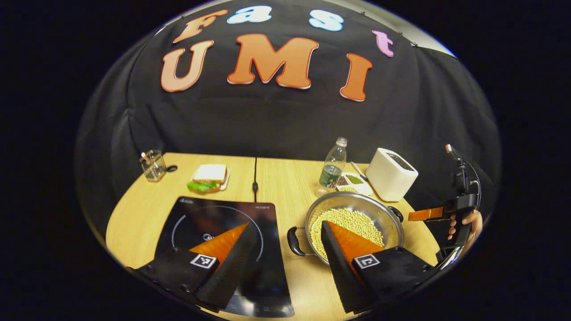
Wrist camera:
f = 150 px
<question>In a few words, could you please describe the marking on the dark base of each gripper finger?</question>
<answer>A black-and-white square marker</answer>
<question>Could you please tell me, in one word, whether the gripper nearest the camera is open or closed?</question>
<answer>Open</answer>
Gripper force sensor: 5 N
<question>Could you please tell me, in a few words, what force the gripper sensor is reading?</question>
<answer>5 N</answer>
<question>Please tell me whether the cooktop located at <204, 224> or the point at <196, 150> is farther from the camera.</question>
<answer>point at <196, 150></answer>
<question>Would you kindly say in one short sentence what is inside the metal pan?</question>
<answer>Many small, pale yellow pieces are in the metal pan.</answer>
